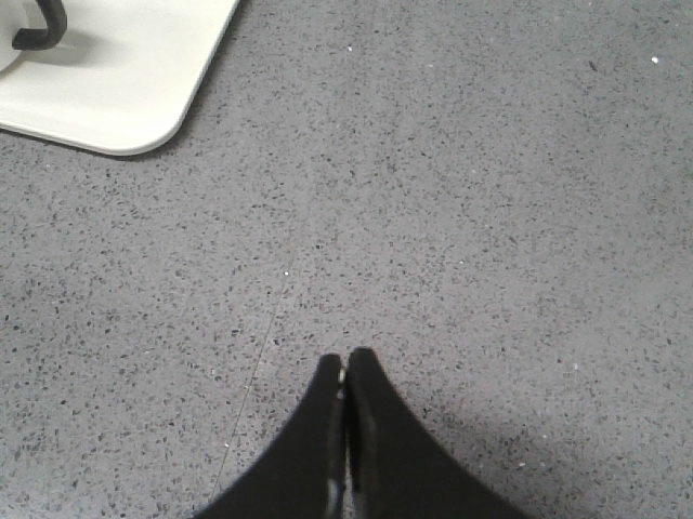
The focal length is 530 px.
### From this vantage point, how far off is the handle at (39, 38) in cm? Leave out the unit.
33.3

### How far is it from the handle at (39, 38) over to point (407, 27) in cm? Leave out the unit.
24.7

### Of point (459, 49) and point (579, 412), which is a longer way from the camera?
point (459, 49)

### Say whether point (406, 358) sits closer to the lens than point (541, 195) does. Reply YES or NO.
YES.

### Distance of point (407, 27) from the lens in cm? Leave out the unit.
39.7

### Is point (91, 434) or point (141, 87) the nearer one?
point (91, 434)

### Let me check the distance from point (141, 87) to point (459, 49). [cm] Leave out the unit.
22.4

